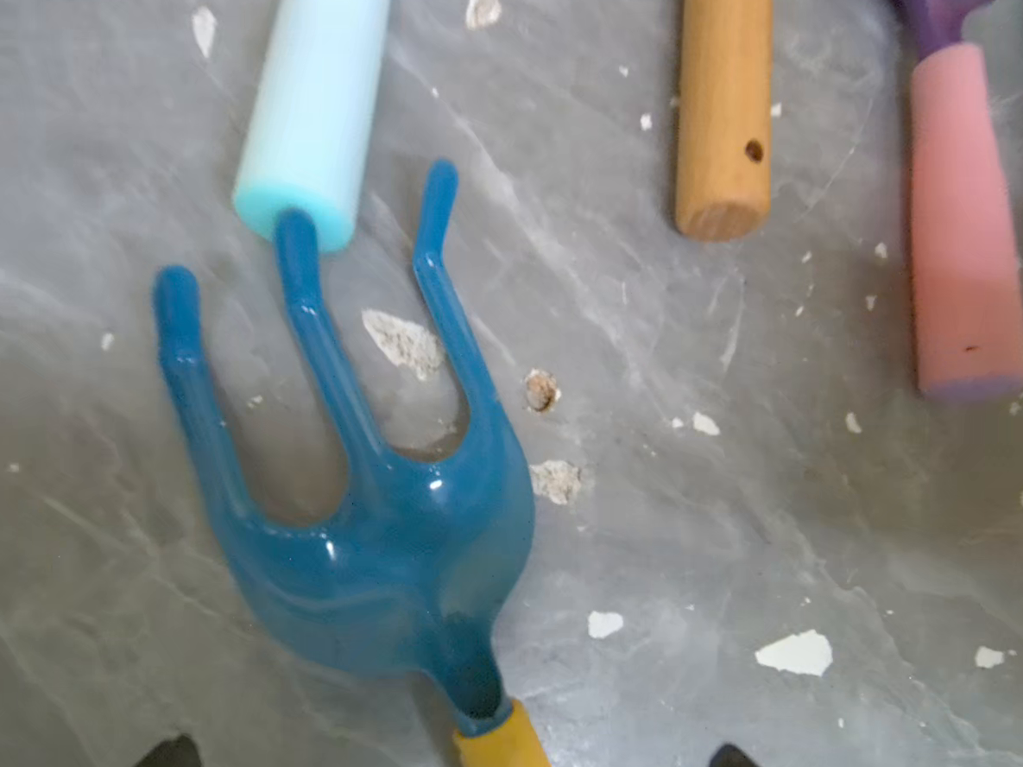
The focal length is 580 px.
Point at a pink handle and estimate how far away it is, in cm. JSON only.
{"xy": [964, 257], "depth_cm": 17.2}
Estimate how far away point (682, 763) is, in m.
0.152
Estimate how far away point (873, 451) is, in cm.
17.9
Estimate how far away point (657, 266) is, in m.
0.163
